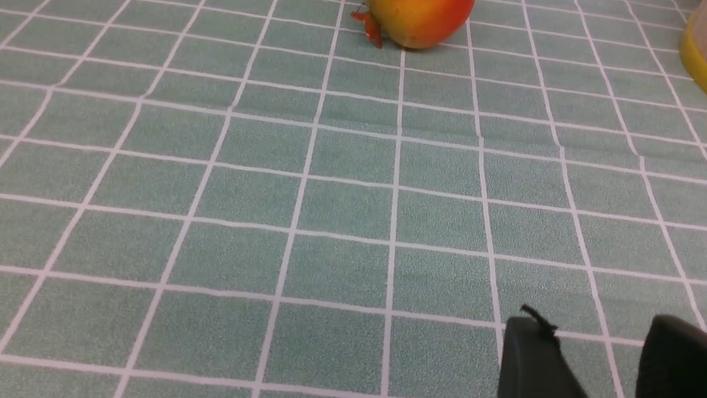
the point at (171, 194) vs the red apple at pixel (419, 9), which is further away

The red apple at pixel (419, 9) is more distant.

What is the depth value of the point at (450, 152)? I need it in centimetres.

33.1 centimetres.

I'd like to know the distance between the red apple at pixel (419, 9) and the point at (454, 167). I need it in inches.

Somewhere around 4.4 inches.

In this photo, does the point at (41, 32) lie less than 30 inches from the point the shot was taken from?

yes

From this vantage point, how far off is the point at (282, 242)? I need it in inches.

That's 10.6 inches.

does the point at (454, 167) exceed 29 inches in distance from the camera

no

